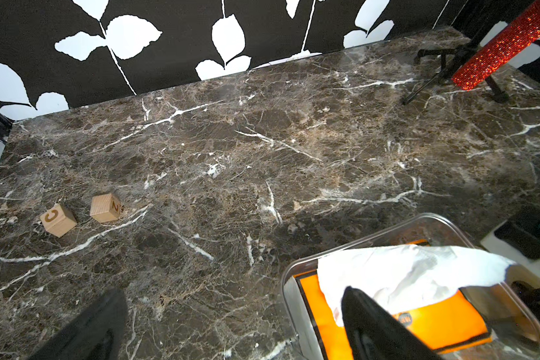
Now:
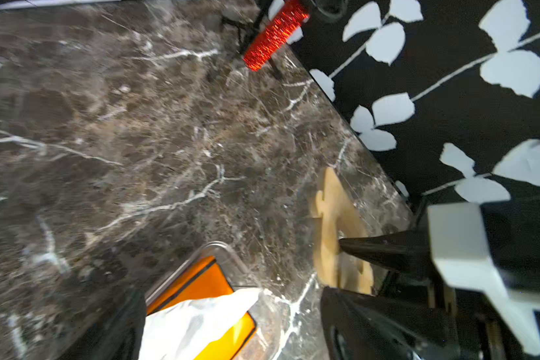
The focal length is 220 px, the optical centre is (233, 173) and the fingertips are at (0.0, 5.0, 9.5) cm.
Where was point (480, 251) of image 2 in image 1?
out of view
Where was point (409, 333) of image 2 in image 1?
out of view
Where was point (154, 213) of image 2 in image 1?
[346, 202]
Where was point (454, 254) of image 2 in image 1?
out of view
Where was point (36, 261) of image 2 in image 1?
[263, 209]
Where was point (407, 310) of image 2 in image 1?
out of view
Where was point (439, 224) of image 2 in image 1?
out of view
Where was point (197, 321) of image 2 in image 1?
[425, 263]
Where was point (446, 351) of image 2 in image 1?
out of view
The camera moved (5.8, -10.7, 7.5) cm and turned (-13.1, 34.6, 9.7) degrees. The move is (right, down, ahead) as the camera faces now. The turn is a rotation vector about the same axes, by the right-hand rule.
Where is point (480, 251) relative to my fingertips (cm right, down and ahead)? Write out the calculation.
Same point in image 1: out of view, so can't triangulate
Depth ≈ 9.4 cm
Right of the camera ≈ 10.6 cm
Down from the camera ≈ 3.1 cm
From the fingertips = (right, down, depth) - fingertips = (10.6, 3.1, 9.4) - (0.0, 5.0, 9.5) = (10.6, -1.9, -0.1) cm
Would the fingertips close on that exact spot? no
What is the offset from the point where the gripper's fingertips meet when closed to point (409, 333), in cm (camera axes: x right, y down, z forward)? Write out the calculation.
Same point in image 1: out of view, so can't triangulate
Depth ≈ 14.5 cm
Right of the camera ≈ 11.6 cm
Down from the camera ≈ 9.9 cm
From the fingertips = (right, down, depth) - fingertips = (11.6, 9.9, 14.5) - (0.0, 5.0, 9.5) = (11.6, 4.9, 5.0) cm
Would the fingertips close on that exact spot? no
